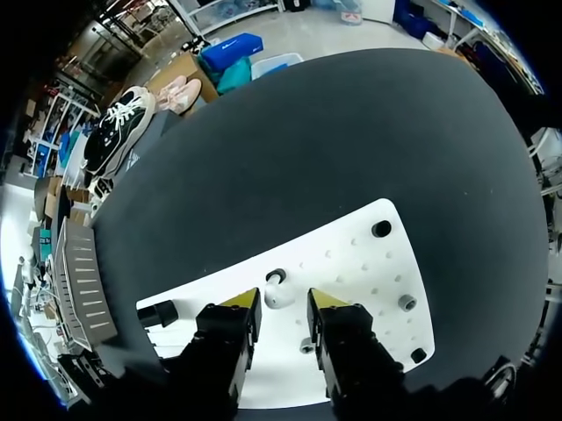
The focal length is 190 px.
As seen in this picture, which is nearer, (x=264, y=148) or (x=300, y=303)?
(x=300, y=303)

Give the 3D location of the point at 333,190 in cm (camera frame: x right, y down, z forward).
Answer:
(3.7, -2.3, 13.8)

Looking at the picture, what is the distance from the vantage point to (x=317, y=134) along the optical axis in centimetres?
14.5

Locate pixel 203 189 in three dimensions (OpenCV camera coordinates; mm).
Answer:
(-77, -30, 162)

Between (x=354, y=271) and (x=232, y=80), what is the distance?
3.387ft

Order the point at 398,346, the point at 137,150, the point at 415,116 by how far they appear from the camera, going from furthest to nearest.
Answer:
1. the point at 137,150
2. the point at 415,116
3. the point at 398,346

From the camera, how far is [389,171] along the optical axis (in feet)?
0.426

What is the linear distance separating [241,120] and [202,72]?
833 millimetres

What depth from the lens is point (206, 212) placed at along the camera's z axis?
0.158 m

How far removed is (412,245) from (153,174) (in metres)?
0.282

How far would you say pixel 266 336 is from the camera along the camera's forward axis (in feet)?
0.418

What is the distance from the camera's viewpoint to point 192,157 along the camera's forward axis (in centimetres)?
17.1

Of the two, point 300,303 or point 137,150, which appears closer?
point 300,303

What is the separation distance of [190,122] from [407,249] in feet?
0.846

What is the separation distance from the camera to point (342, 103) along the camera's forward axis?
0.145 m

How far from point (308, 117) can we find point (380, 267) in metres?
0.140

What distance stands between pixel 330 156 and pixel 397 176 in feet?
0.191

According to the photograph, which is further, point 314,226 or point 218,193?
point 218,193

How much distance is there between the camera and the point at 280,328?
12.6 cm

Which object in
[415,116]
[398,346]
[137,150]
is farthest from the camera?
[137,150]

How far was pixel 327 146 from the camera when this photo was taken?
14.2 cm

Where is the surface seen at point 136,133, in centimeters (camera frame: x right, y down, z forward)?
(-42.1, -24.6, 35.7)

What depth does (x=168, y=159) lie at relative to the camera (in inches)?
7.10
